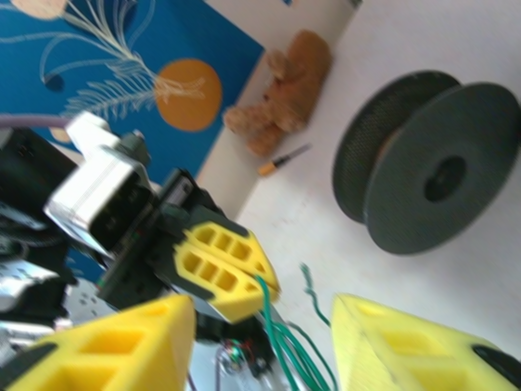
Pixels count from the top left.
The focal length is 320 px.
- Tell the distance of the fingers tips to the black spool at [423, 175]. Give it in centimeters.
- 28.3 cm.
